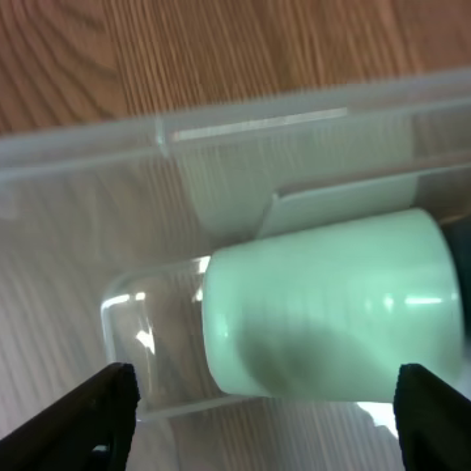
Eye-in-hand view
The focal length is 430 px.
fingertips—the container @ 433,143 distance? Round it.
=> 7 cm
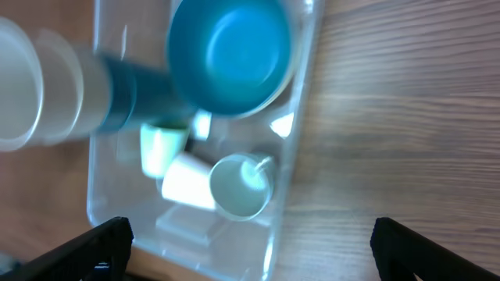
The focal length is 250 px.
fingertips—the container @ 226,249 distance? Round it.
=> 39 cm
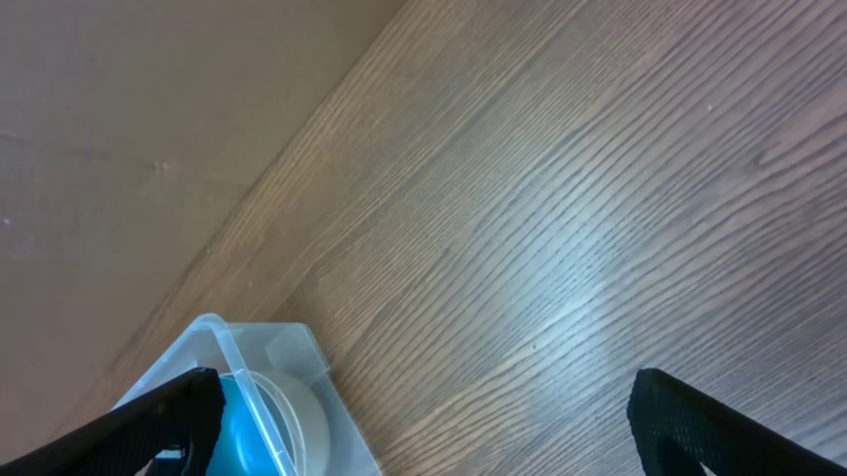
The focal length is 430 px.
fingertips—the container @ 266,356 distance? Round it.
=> 43 cm
